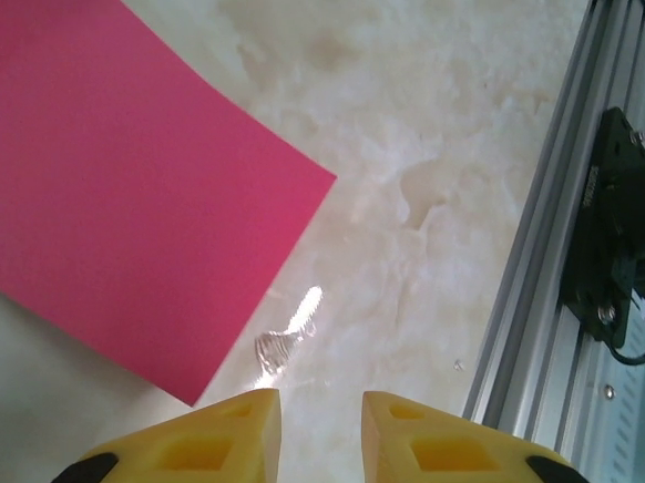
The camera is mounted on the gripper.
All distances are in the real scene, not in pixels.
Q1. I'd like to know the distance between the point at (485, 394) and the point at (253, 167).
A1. 0.168 meters.

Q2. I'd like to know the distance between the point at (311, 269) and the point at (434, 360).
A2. 0.079 meters.

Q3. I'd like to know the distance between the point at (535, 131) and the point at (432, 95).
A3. 0.106 meters.

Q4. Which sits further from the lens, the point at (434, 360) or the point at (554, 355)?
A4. The point at (554, 355).

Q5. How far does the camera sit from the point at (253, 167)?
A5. 0.163 meters.

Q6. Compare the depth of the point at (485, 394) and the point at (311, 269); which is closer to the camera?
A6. The point at (311, 269).

